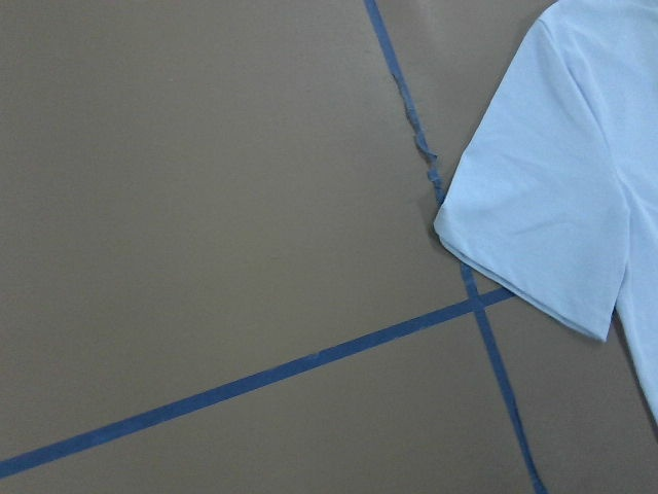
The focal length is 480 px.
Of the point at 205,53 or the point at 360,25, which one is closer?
the point at 205,53

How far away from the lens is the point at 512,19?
17.49 inches

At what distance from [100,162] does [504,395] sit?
34.9 cm

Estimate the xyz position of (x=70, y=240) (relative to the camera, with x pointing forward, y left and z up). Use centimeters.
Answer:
(33.0, 17.9, 0.7)

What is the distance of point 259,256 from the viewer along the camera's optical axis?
35.3cm

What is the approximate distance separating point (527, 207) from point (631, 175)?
11.6 centimetres

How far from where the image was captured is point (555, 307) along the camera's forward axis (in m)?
0.392

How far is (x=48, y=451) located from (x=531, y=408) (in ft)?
1.122

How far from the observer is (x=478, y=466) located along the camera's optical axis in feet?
1.162

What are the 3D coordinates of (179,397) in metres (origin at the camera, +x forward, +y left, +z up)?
(0.324, 0.102, -0.100)

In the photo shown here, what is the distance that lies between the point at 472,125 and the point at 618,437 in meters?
0.281

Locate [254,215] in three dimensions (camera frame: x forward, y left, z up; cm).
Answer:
(35.9, 5.6, 2.6)

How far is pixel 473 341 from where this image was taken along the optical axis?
37.3 centimetres

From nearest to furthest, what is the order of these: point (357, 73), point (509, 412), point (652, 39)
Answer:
point (509, 412) → point (357, 73) → point (652, 39)

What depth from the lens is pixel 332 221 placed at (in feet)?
1.213

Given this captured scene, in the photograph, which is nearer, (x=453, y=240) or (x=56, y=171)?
(x=56, y=171)

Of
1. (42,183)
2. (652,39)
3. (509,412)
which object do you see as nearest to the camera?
(42,183)

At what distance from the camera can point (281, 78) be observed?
1.264 ft

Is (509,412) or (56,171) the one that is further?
(509,412)

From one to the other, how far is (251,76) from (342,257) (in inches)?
6.36

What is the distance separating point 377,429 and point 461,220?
0.174 m

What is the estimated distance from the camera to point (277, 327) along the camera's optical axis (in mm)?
346

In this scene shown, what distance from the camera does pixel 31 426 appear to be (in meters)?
0.303
